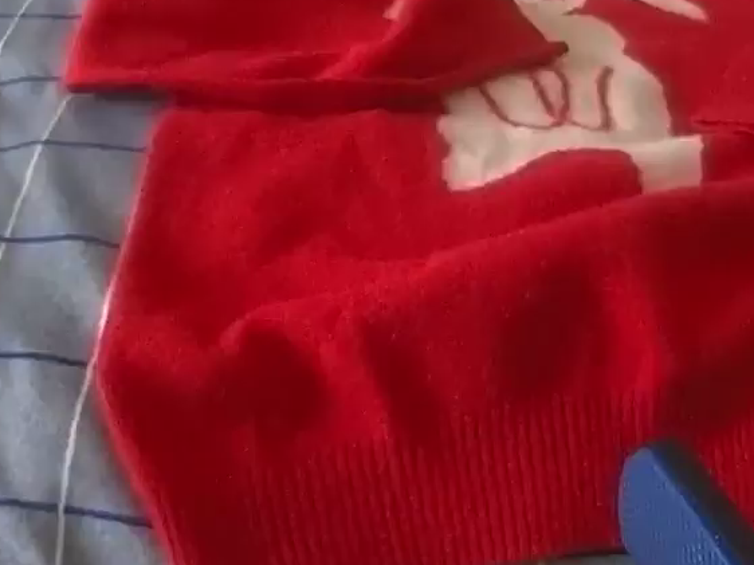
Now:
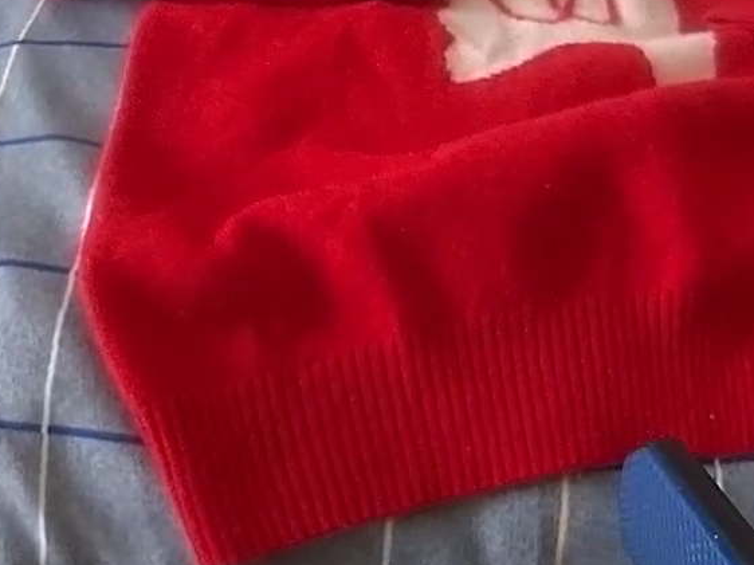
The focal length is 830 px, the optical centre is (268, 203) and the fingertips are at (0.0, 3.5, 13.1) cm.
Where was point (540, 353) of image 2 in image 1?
[519, 448]
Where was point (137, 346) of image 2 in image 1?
[147, 438]
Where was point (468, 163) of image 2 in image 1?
[458, 271]
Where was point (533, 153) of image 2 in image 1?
[518, 263]
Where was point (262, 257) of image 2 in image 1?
[263, 358]
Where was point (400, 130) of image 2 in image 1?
[396, 239]
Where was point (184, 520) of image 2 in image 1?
out of view
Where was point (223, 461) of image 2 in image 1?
[224, 544]
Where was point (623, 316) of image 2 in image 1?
[599, 414]
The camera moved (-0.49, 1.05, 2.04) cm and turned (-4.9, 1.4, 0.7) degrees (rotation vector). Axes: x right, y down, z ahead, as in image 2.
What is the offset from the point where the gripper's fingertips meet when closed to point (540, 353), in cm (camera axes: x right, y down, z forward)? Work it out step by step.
Match in image 1: (519, 448)
Lens distortion: too large to triangulate
Depth by eye ≈ 21.5 cm
Right of the camera ≈ 7.4 cm
Down from the camera ≈ 4.1 cm
Offset = (right, down, depth) − fingertips = (7.4, 4.1, 21.5) − (0.0, 3.5, 13.1) = (7.4, 0.6, 8.4) cm
Between the fingers? no
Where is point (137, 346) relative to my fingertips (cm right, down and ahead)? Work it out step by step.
Match in image 1: (147, 438)
Lens distortion: too large to triangulate
Depth by eye ≈ 21.4 cm
Right of the camera = (x − centre x) × depth ÷ focal length = (137 − 268) × 21.4 ÷ 830 = -3.4 cm
Down from the camera = (y − centre y) × depth ÷ focal length = (346 − 203) × 21.4 ÷ 830 = 3.7 cm
Offset = (right, down, depth) − fingertips = (-3.4, 3.7, 21.4) − (0.0, 3.5, 13.1) = (-3.4, 0.2, 8.3) cm
Between the fingers? no
